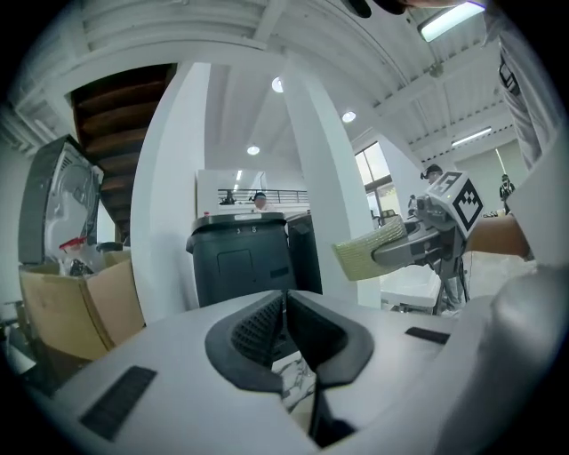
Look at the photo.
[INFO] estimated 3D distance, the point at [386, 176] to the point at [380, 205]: 1.25 m
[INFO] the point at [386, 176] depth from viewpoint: 4.59 m
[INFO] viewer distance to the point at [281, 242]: 0.78 m
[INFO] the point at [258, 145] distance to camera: 4.34 m
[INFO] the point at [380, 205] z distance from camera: 4.99 m
